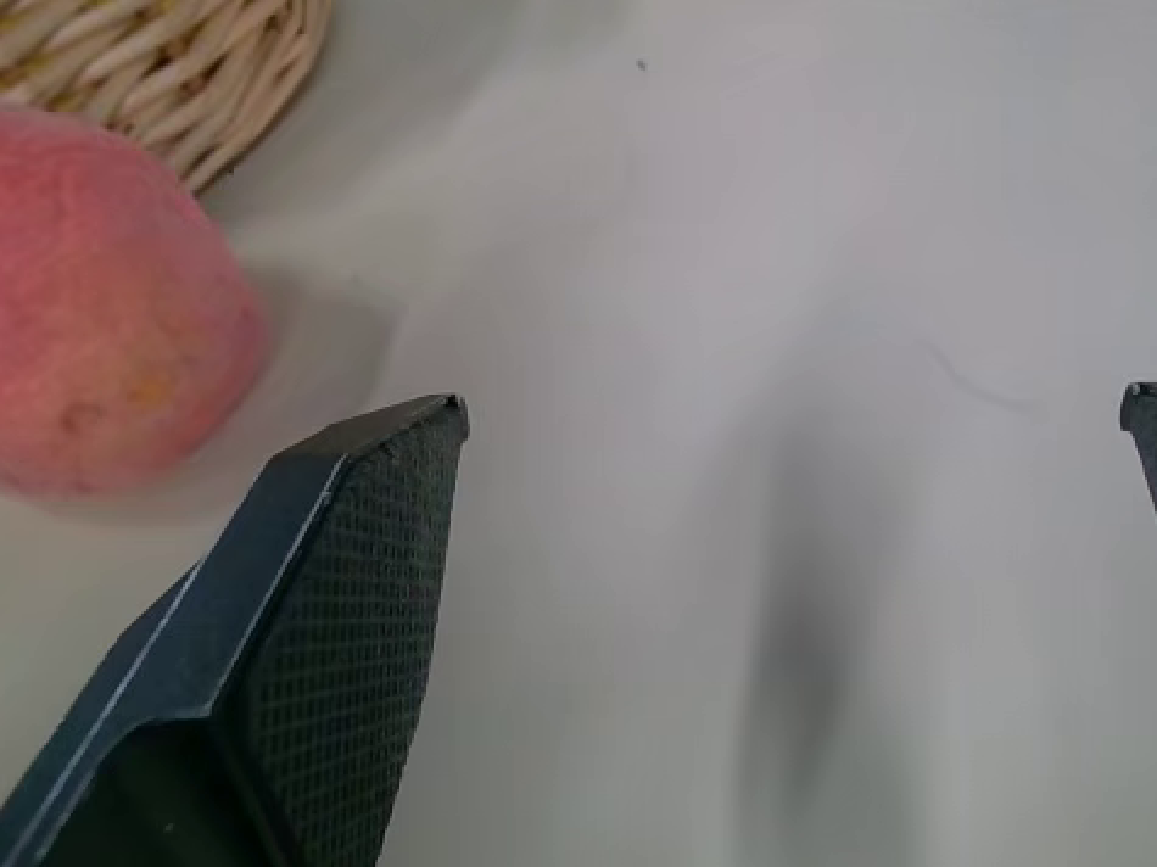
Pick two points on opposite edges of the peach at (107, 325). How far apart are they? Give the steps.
True span ≈ 6.3 cm
Endpoints: (107, 132), (107, 493)
Span in the image = 493 - 132 = 361 px
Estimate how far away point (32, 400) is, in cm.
15.3
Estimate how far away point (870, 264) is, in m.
0.212
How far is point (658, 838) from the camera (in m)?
0.138
